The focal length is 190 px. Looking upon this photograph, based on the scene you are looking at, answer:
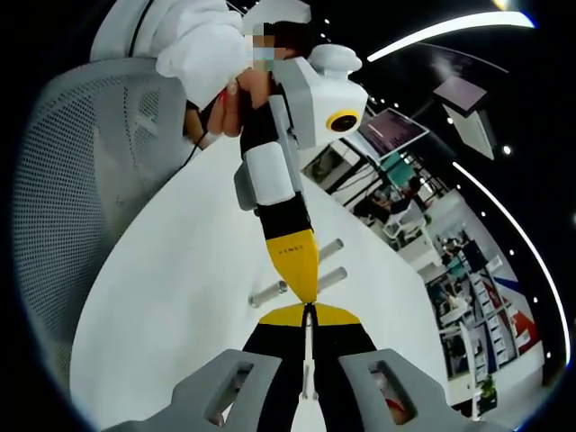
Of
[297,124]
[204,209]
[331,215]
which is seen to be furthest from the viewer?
[331,215]

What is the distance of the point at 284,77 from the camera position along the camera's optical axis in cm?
10.5

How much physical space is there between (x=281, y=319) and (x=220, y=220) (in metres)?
0.214

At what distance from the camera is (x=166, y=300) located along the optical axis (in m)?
0.148

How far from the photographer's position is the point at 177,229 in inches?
8.07

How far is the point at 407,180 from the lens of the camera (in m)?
1.617

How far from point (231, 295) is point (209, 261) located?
50 mm

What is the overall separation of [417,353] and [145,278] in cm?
69.6

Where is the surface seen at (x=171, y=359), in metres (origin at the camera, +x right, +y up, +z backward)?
(-0.122, -0.132, -0.113)

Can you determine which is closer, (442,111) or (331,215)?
(331,215)

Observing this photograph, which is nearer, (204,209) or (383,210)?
(204,209)

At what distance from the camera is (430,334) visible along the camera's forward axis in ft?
1.885

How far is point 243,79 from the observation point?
0.115m

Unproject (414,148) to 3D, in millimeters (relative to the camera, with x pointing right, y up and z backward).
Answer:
(1148, 729, -1579)

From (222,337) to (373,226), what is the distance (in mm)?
2549

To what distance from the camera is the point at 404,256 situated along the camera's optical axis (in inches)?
118.97

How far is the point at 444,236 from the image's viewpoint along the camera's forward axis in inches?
165.77

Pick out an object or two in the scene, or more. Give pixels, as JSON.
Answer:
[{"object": "cotter pin", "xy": [307, 361]}]
